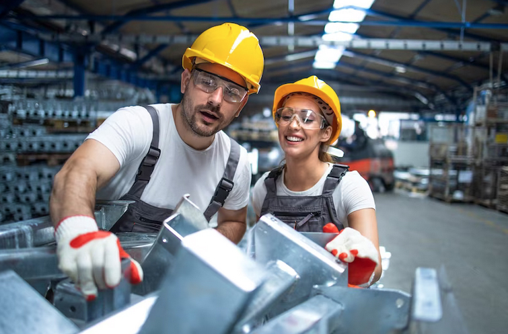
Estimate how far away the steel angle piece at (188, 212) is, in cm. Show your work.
Edges: (177, 205), (208, 227)
Physical size ≈ 10.6 cm
Size in pixels = √((208 − 177)² + (227 − 205)²) = 38 px
Focal length ≈ 380 px
Distance = focal length × physical size / size in pixels = 380 × 10.6 / 38 = 106.0 cm
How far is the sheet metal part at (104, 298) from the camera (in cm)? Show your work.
Edges: (53, 304), (129, 279)
Physical size ≈ 17.9 cm
Size in pixels = √((129 − 53)² + (304 − 279)²) = 80 px
Distance = focal length × physical size / size in pixels = 380 × 17.9 / 80 = 85.0 cm
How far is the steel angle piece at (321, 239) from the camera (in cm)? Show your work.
Edges: (300, 232), (336, 235)
Physical size ≈ 11.7 cm
Size in pixels = √((336 − 300)² + (235 − 232)²) = 36 px
Distance = focal length × physical size / size in pixels = 380 × 11.7 / 36 = 123.5 cm
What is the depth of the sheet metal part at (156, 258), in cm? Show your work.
Edges: (173, 229), (139, 295)
Physical size ≈ 19.7 cm
Size in pixels = √((173 − 139)² + (295 − 229)²) = 74 px
Distance = focal length × physical size / size in pixels = 380 × 19.7 / 74 = 101.2 cm
